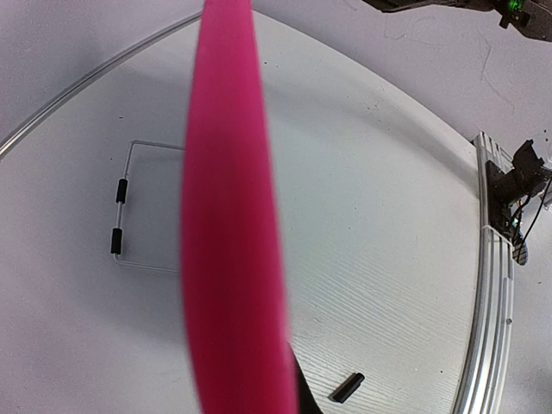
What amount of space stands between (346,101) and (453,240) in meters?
0.314

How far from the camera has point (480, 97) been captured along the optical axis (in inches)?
21.32

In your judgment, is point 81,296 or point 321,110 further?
point 321,110

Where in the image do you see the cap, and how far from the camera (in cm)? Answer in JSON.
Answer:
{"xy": [348, 387], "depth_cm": 26.6}

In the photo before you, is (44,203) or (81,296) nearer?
(81,296)

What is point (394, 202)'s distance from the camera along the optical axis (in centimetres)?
42.2

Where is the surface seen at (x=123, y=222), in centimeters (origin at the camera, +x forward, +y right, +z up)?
(30.0, -16.1, -2.3)

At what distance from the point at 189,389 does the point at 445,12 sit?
74.9 centimetres

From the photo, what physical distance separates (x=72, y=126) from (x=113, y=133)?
0.218 ft

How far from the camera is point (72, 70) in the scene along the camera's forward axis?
14.38 inches

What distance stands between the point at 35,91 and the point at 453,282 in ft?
2.274

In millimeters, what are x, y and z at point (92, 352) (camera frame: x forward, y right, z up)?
(226, -172, -147)

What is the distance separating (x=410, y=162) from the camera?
0.482m

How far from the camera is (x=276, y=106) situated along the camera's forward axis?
45.3 cm

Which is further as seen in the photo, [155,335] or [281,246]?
[281,246]

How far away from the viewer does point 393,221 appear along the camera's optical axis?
0.403m

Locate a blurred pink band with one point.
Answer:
(228,216)

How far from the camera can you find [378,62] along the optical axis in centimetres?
60.7

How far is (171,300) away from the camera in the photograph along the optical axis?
10.83 inches
